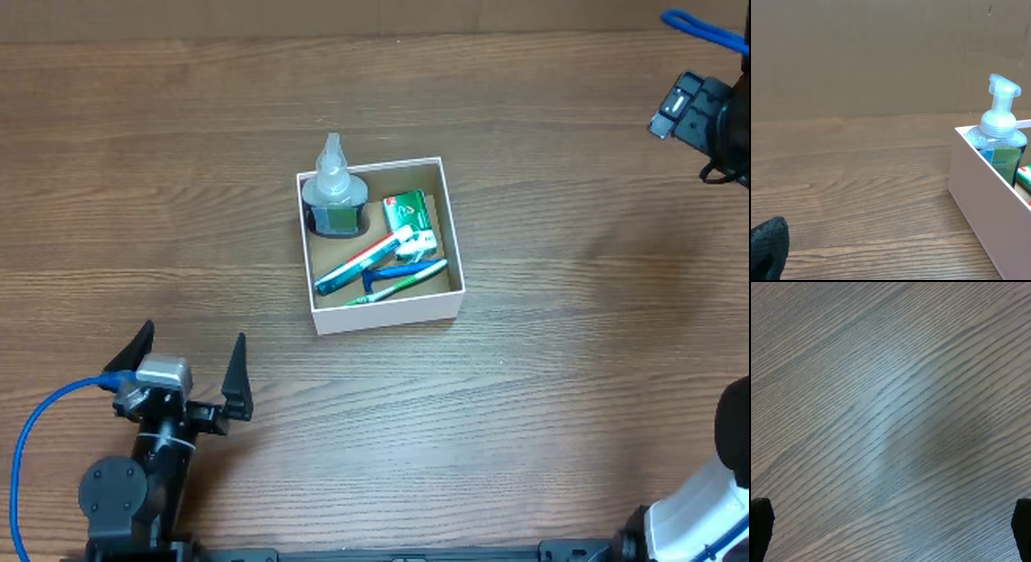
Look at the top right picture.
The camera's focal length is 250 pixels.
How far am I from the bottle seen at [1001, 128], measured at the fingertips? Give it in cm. roughly 23.2 centimetres
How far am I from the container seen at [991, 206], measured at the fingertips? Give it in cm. roughly 18.5 centimetres
